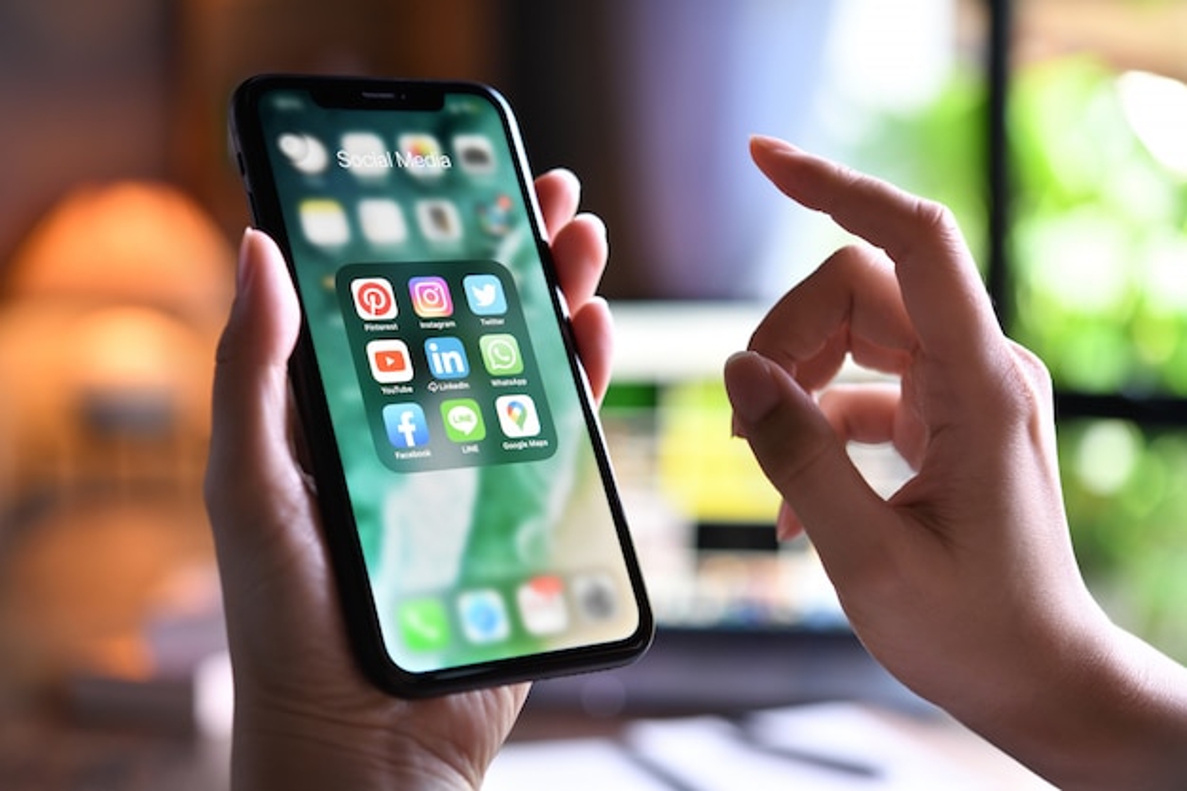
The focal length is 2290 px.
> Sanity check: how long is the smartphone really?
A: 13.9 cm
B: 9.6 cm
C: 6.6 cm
A
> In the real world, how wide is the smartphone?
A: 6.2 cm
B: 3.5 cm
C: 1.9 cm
A
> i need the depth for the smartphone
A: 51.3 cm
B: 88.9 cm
A
